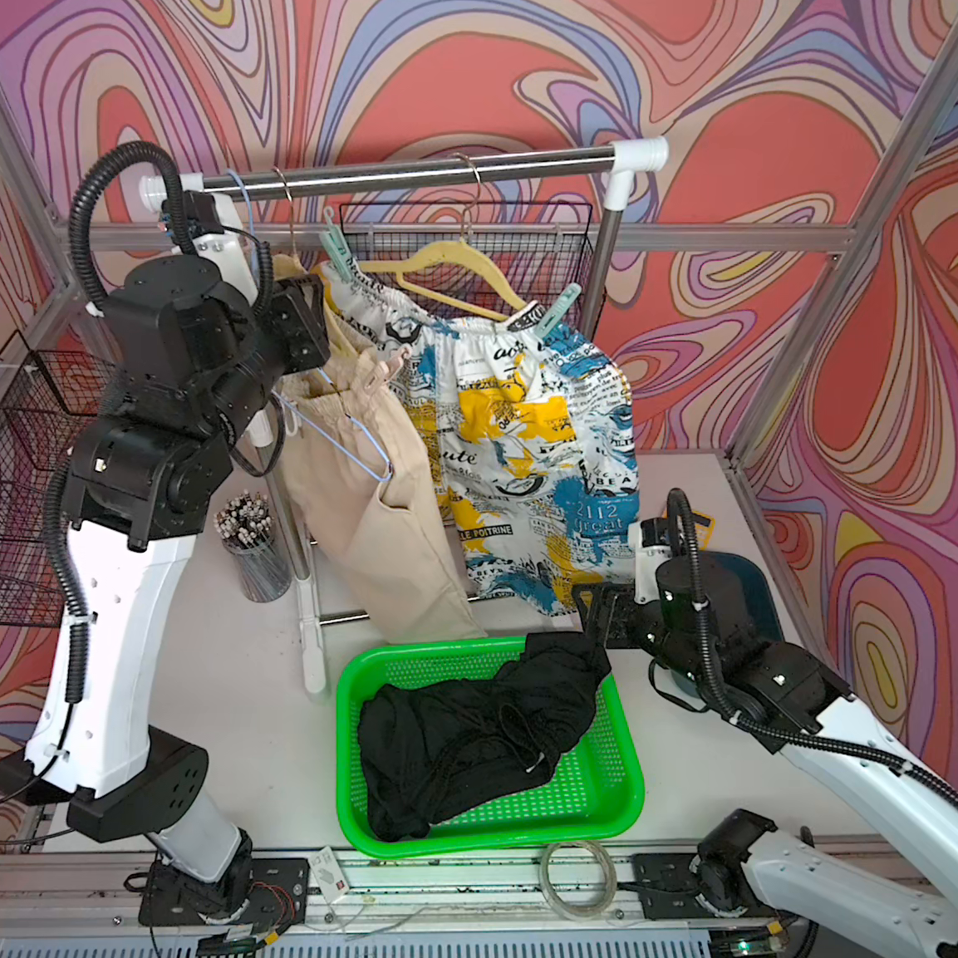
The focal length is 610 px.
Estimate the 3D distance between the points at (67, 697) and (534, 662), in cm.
59.1
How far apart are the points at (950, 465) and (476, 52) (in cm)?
78.5
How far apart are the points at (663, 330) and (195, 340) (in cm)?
90.5
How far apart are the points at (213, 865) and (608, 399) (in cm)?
62.4
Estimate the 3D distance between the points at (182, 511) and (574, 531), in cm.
51.9
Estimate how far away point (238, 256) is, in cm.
45.1
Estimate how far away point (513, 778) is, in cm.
80.2
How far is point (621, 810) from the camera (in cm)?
73.6
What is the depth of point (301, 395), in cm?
65.3
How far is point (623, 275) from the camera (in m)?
0.98
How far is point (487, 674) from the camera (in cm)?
88.7
